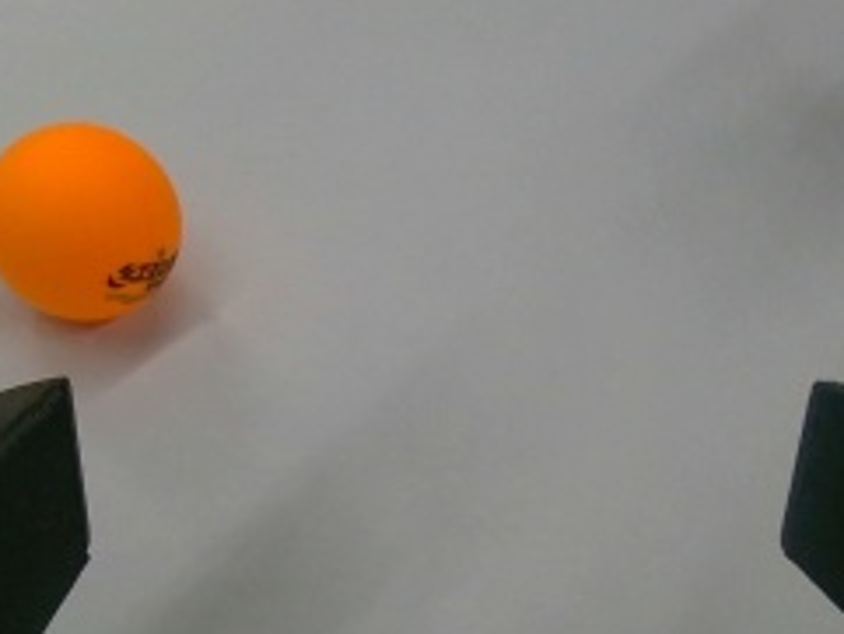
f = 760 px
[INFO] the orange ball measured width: 1.5 inches
